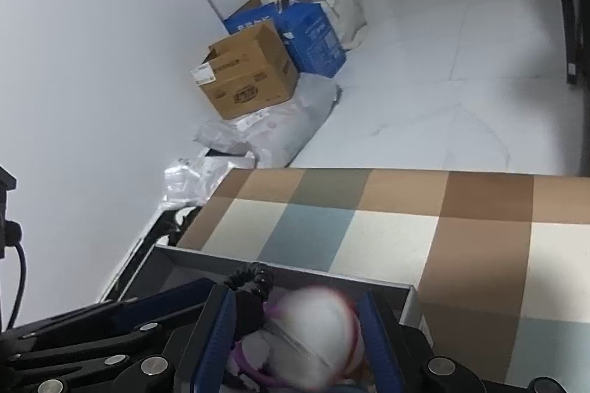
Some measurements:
[request] how wide the box at (x=247, y=72) is? Report lengths in centimeters. Format: JSON
[reply] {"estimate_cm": 28.6}
[request] Need depth of the box at (x=247, y=72) from the camera. Report lengths in centimeters. Format: JSON
[reply] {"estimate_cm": 103.0}
